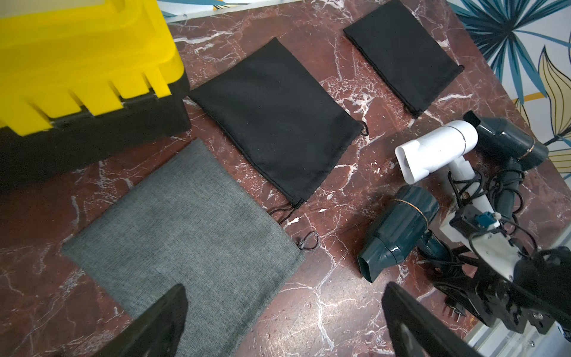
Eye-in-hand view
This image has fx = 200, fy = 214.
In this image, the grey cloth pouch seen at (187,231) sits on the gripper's left.
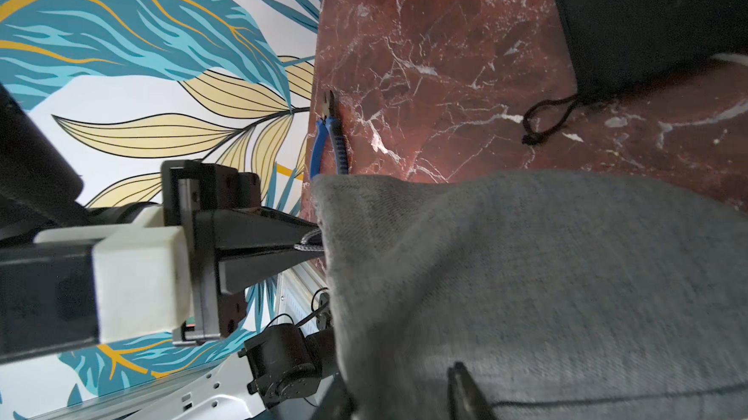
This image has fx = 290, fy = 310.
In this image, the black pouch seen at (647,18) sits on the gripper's right.
